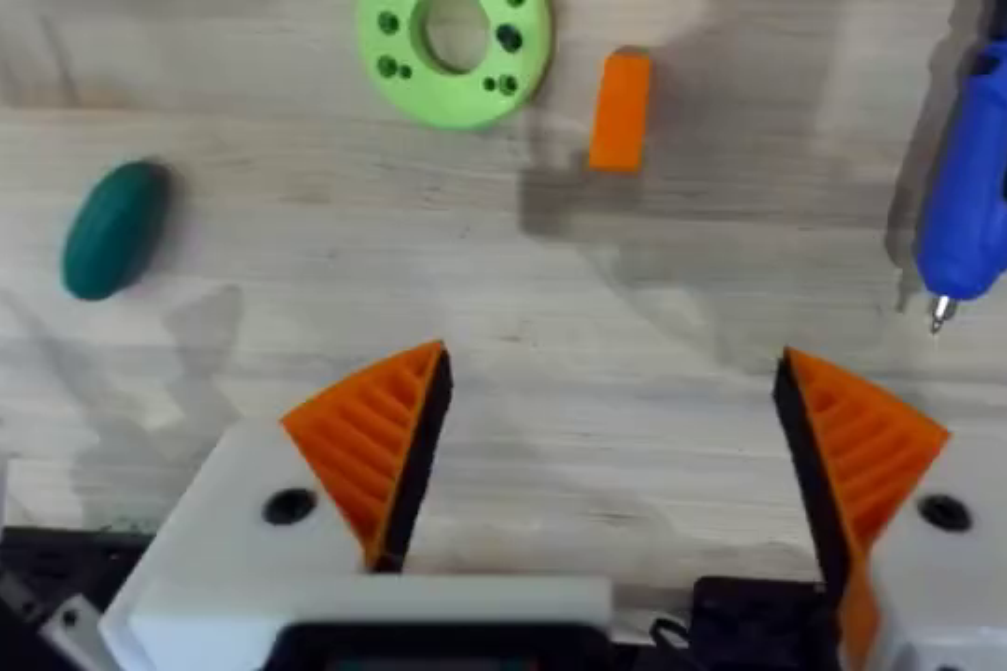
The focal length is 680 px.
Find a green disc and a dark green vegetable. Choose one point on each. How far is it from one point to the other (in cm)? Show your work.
Green disc: at (450, 99), depth: about 32.3 cm
Dark green vegetable: at (114, 233), depth: about 35.5 cm
Offset in the image plane: about 19.1 cm
Depth offset = 35.5 - 32.3 = 3.2 cm
Distance = sqrt(offset in the image plane^2 + depth offset^2) = sqrt(19.1^2 + 3.2^2) = 19.4 cm
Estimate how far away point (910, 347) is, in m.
0.378
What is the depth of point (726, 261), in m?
0.366
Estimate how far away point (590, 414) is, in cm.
41.2
